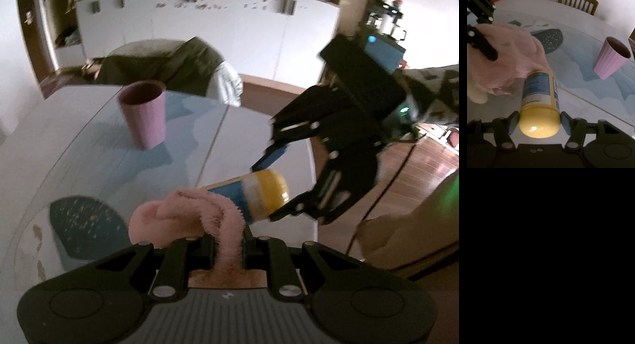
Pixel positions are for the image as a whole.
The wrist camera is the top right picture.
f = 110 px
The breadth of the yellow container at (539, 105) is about 5.0 centimeters.
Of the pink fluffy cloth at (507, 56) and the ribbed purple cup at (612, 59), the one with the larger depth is the ribbed purple cup.
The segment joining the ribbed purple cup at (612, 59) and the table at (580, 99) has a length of 11.9 centimeters.
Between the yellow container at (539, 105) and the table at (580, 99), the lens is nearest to the yellow container.
